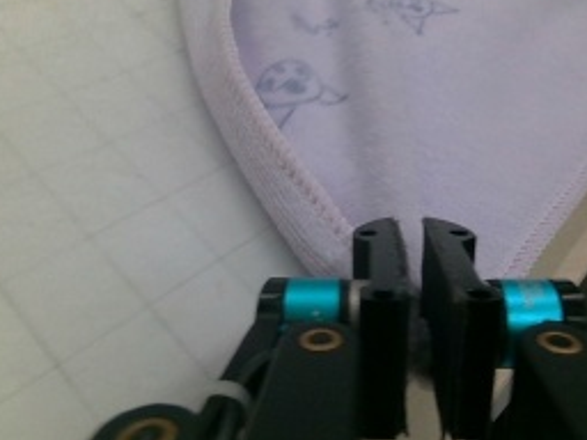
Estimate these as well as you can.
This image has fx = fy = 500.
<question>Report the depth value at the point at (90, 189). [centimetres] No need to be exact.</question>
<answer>13 centimetres</answer>
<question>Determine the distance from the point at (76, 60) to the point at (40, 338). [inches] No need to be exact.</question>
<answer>4 inches</answer>
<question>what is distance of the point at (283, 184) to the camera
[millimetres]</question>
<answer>119 millimetres</answer>
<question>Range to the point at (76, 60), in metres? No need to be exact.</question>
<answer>0.16 metres</answer>
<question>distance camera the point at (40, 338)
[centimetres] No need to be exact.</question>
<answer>11 centimetres</answer>
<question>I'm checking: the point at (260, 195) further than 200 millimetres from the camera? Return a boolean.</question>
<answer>False</answer>
